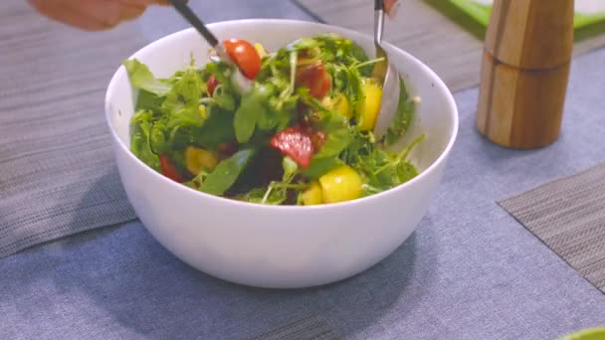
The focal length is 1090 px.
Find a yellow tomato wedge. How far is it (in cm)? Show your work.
Pixel: (369, 104)
Edges: (366, 130), (372, 80)
Size in pixels = sqrt((372 - 366)^2 + (130 - 80)^2) = 50 px
Actual size: about 3.9 cm
Depth = focal length * actual size / size in pixels = 1090 * 3.9 / 50 = 85.0 cm
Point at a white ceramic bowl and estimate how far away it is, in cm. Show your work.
Pixel: (279, 229)
Edges: (120, 172), (434, 190)
Size in pixels = sqrt((434 - 120)^2 + (190 - 172)^2) = 315 px
Actual size: about 21.3 cm
Depth = focal length * actual size / size in pixels = 1090 * 21.3 / 315 = 73.7 cm
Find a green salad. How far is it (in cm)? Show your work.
Pixel: (274, 123)
Edges: (133, 117), (423, 135)
Size in pixels = sqrt((423 - 133)^2 + (135 - 117)^2) = 291 px
Actual size: about 20.5 cm
Depth = focal length * actual size / size in pixels = 1090 * 20.5 / 291 = 76.8 cm
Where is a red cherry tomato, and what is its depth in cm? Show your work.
Pixel: (295, 145)
Edges: (278, 132), (311, 157)
Size in pixels = sqrt((311 - 278)^2 + (157 - 132)^2) = 41 px
Actual size: about 2.9 cm
Depth = focal length * actual size / size in pixels = 1090 * 2.9 / 41 = 77.1 cm
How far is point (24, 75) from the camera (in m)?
1.037
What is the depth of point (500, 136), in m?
0.951
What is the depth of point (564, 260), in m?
0.819
